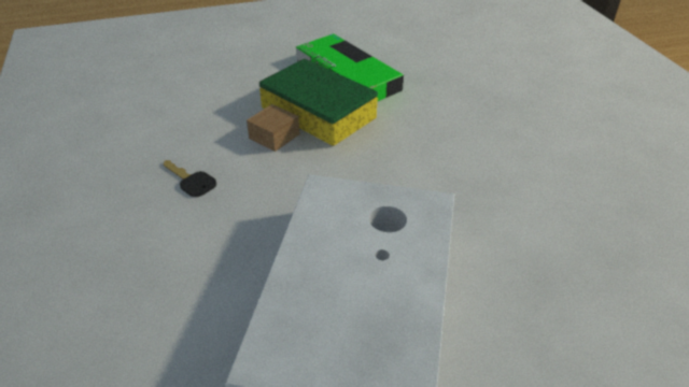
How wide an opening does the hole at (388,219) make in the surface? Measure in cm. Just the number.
2.7
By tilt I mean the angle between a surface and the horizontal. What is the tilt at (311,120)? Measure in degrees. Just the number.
89
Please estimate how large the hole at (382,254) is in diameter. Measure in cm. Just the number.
1.0
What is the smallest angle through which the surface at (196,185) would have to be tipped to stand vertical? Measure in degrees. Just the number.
89
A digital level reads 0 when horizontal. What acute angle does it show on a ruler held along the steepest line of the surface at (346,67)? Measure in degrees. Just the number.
0
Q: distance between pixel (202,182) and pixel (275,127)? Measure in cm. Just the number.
8.2
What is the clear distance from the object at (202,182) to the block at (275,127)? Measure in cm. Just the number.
6.1
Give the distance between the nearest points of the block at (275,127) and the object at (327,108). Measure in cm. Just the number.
0.5
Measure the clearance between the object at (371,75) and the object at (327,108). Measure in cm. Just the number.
0.5
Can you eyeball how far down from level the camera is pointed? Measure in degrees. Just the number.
41
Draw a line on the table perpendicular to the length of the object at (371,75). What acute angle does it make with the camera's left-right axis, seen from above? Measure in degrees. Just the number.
38
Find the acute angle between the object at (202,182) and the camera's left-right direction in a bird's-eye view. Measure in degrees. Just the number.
41
